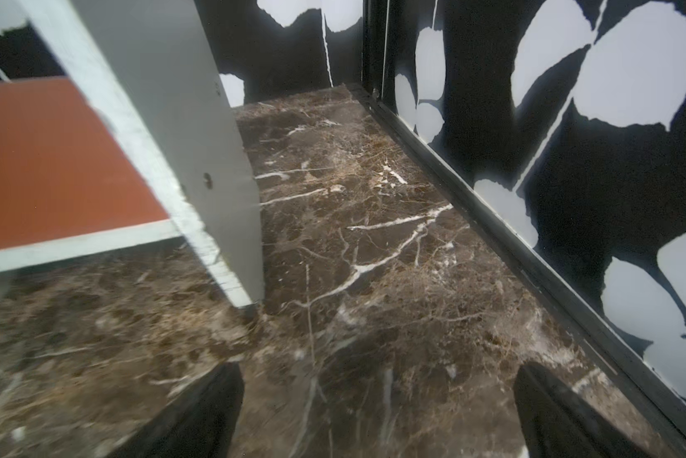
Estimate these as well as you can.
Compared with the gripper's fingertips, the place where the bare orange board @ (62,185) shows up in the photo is higher.
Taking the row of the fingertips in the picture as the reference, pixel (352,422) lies below it.
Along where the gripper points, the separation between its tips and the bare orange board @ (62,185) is 2.4 inches.
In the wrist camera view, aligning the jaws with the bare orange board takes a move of 5.9 inches to the left and 1.6 inches up.
